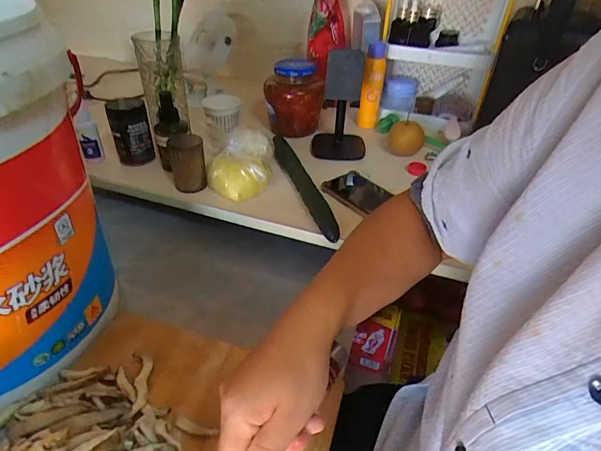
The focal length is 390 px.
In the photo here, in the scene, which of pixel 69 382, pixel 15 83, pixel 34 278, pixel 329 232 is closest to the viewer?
pixel 15 83

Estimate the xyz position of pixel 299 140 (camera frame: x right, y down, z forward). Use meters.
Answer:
(-0.003, -0.179, 0.818)

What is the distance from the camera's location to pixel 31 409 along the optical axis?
15.12 inches

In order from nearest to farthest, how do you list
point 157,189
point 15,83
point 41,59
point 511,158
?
point 511,158 < point 15,83 < point 41,59 < point 157,189

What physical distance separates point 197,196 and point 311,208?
18.8 cm

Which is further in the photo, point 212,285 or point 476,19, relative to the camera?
point 476,19

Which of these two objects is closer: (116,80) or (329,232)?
(329,232)

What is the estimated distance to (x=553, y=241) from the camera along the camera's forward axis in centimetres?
21.0

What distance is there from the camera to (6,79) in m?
0.280

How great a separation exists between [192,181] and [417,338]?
0.633 metres

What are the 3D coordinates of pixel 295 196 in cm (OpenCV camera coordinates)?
(-0.9, -4.7, 63.2)

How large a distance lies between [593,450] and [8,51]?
0.429m

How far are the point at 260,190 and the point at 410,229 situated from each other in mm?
335

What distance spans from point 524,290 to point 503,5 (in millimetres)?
852

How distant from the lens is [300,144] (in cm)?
81.1

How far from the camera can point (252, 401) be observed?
246mm

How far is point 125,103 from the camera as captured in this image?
0.665 m

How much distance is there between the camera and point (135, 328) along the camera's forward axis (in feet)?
1.536

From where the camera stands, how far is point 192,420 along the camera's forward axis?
1.257 ft

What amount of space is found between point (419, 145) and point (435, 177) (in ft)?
1.416

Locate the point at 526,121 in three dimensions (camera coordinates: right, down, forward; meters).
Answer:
(0.142, -0.065, 0.242)

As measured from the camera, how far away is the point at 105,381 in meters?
0.406

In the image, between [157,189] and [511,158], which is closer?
[511,158]
